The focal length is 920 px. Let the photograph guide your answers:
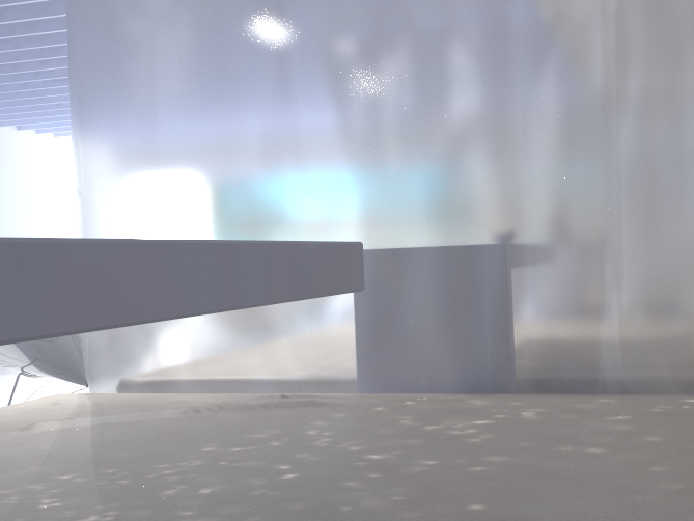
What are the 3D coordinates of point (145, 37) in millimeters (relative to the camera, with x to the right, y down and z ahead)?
(-558, -620, 2590)

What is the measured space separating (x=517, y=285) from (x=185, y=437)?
3.06 ft

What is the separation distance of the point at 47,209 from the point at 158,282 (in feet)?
39.0

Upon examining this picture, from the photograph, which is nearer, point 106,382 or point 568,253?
point 568,253

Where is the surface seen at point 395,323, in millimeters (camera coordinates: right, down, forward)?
(126, 161, 2364)

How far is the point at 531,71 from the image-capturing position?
7.31 ft

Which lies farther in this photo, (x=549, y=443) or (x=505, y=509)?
(x=549, y=443)

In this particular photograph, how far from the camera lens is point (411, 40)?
2.34m

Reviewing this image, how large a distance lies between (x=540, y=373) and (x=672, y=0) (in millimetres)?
948

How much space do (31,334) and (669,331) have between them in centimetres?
182

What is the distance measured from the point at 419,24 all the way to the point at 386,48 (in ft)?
0.34

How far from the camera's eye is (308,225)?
246cm

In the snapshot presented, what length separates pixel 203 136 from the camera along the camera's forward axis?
8.29 feet

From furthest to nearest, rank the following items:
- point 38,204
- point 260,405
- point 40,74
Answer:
point 38,204
point 40,74
point 260,405

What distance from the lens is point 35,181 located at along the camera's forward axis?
11.8 meters

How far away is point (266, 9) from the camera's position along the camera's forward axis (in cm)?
246

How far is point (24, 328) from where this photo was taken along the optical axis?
59cm

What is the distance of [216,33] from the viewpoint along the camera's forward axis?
2536mm

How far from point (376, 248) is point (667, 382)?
2.57 feet

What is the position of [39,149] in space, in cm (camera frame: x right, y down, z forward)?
(-389, -141, 1192)

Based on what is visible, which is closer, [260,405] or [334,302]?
[260,405]

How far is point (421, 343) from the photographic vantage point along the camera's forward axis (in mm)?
2340

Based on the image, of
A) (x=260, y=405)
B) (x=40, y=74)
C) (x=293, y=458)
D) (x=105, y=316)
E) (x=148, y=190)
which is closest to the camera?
(x=105, y=316)
